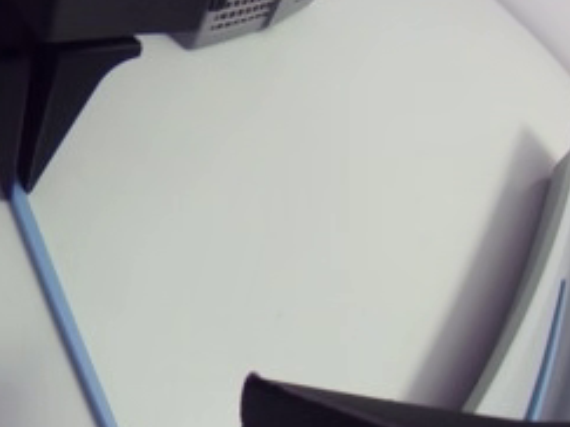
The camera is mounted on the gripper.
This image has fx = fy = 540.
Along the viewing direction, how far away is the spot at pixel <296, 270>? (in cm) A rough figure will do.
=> Roughly 25 cm.
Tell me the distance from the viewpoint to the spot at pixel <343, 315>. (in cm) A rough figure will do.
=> I'd estimate 25 cm.
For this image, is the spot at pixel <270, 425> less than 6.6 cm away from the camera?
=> no
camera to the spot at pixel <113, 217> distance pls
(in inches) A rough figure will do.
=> Around 9 in.
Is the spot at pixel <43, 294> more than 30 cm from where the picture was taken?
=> no
